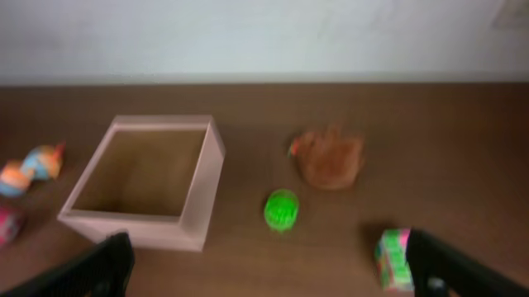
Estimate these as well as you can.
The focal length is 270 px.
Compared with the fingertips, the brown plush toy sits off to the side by 10.3 centimeters right.
